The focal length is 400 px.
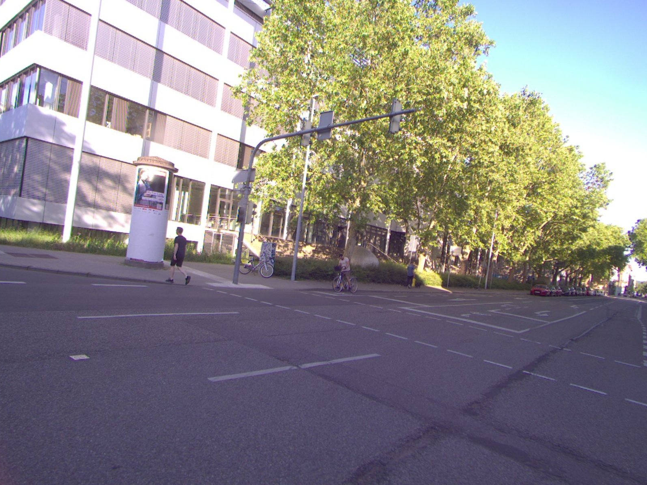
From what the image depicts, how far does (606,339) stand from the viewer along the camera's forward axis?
42.7 feet

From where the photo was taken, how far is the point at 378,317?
35.1 ft

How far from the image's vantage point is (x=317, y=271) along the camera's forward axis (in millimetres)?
20743

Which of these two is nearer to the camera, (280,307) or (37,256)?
(280,307)

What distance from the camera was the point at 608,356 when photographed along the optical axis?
966cm

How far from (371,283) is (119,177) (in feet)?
55.8

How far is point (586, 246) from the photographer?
62.2 meters

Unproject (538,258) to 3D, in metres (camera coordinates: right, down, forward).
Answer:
(33.21, 2.31, 60.81)

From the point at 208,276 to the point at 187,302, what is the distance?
6927 millimetres

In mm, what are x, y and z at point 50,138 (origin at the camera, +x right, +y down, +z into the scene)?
(-14918, -5456, 22335)

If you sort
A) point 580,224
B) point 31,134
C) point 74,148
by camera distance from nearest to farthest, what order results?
point 31,134 < point 74,148 < point 580,224

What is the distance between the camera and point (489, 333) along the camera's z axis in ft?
35.0

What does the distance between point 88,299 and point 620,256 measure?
294 ft

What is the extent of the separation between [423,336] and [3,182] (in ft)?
89.2

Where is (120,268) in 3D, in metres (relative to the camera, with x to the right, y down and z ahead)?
(-7.20, 0.90, 14.33)

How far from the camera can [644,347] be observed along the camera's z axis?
40.7 ft

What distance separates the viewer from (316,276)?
20801 mm

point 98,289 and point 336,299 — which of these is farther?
point 336,299

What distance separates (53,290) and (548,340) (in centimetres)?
1226

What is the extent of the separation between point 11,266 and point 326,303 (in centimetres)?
927

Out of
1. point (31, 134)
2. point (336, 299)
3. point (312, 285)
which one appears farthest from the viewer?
point (31, 134)

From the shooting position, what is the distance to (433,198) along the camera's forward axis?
94.1 feet
